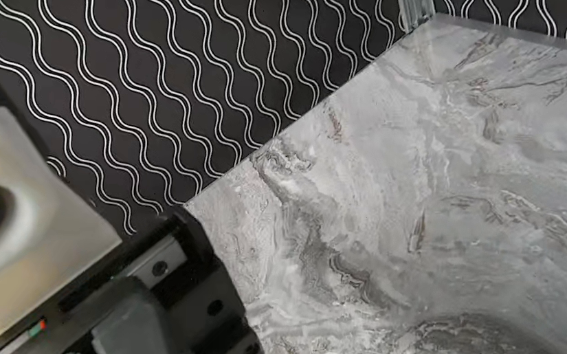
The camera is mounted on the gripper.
- shallower of the point at (208, 91) and the point at (293, 317): point at (293, 317)
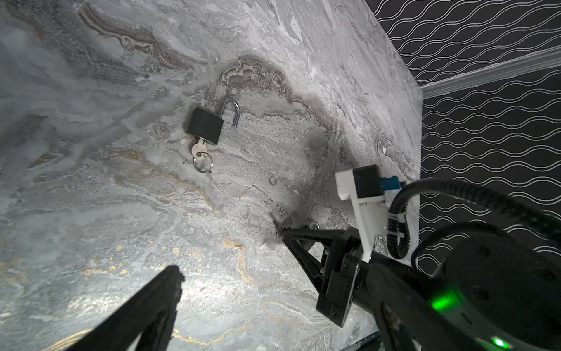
- shallower of the point at (328, 323) and the point at (269, 253): point at (269, 253)
